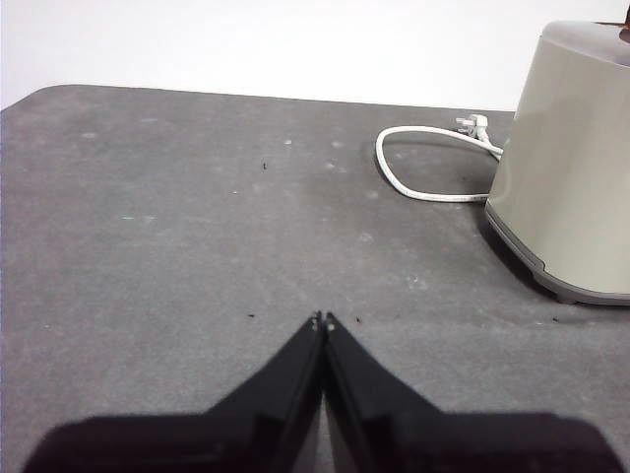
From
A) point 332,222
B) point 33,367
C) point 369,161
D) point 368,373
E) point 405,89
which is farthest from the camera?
point 405,89

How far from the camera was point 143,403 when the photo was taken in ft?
0.79

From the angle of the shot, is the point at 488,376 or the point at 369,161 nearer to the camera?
the point at 488,376

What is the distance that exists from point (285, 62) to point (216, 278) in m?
0.50

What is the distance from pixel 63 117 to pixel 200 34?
0.786 feet

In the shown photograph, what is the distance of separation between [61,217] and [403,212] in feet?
1.02

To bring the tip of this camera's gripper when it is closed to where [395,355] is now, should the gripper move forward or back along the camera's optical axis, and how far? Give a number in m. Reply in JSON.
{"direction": "forward", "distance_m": 0.153}

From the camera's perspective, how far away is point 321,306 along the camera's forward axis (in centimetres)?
31.8

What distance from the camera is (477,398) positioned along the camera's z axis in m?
0.26

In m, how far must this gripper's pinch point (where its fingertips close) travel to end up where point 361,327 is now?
0.18

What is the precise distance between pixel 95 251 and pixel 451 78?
63.5 centimetres

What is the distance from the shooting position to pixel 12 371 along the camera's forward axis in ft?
0.83

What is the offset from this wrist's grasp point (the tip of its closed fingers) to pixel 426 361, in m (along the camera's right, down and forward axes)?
(0.066, 0.052, 0.151)

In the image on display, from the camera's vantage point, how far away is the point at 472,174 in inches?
21.30

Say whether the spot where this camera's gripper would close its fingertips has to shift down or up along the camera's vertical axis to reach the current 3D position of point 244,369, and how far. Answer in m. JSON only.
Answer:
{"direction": "down", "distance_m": 0.052}

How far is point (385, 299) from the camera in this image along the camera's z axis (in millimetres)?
332

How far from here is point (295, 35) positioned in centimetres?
70.1

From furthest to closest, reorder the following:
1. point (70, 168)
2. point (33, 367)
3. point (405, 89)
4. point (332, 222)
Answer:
1. point (405, 89)
2. point (70, 168)
3. point (332, 222)
4. point (33, 367)

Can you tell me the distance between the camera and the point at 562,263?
32.4 centimetres

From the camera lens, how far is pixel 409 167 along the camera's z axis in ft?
1.79

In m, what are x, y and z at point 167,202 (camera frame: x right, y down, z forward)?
(-0.146, -0.033, 0.423)

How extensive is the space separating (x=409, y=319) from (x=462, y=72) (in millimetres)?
581

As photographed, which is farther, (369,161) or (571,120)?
(369,161)

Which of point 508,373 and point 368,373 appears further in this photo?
point 508,373

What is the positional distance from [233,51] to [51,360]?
1.882ft

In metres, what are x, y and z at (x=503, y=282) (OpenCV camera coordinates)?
(0.146, 0.036, 0.361)

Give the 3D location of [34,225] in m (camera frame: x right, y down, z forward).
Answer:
(-0.238, -0.010, 0.372)
